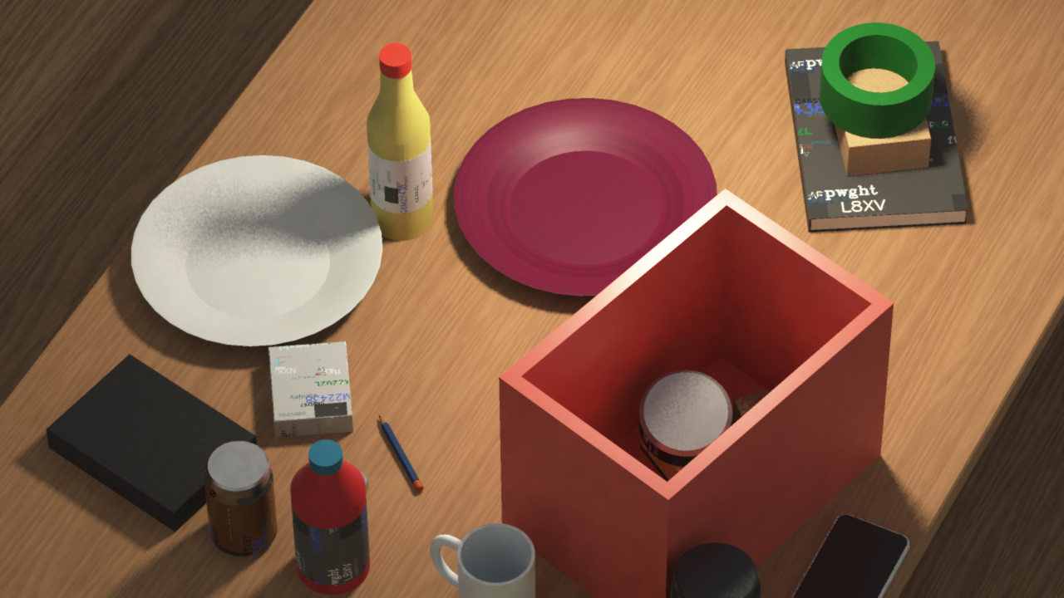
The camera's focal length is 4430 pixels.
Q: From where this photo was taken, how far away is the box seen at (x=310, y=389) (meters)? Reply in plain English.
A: The estimated depth of the box seen at (x=310, y=389) from the camera is 4.13 m.
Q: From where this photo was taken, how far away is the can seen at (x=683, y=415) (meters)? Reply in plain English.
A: The estimated depth of the can seen at (x=683, y=415) from the camera is 4.03 m.
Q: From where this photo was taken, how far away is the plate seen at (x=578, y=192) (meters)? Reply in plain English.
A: The estimated depth of the plate seen at (x=578, y=192) from the camera is 4.32 m.
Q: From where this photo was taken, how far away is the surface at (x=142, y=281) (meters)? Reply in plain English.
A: The estimated depth of the surface at (x=142, y=281) from the camera is 4.22 m.
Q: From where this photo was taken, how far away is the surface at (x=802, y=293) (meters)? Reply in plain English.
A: The estimated depth of the surface at (x=802, y=293) from the camera is 4.02 m.
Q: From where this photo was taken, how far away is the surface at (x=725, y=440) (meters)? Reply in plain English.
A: The estimated depth of the surface at (x=725, y=440) from the camera is 3.84 m.
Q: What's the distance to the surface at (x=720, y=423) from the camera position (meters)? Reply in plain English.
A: Looking through the camera, the surface at (x=720, y=423) is about 4.03 m away.
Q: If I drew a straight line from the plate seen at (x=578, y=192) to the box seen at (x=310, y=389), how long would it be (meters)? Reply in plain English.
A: Between the plate seen at (x=578, y=192) and the box seen at (x=310, y=389), the distance is 0.36 m.
